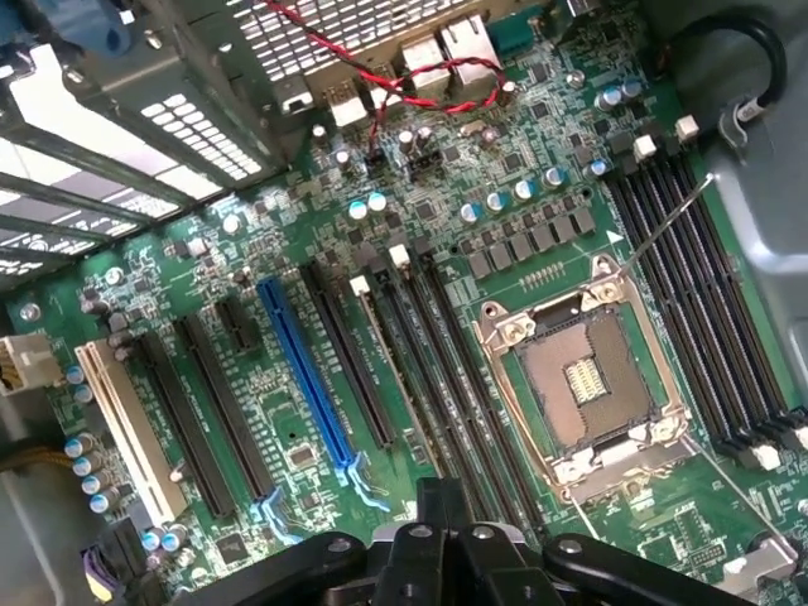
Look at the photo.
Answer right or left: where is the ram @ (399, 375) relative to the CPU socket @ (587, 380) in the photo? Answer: left
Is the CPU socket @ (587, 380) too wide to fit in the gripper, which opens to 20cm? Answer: no
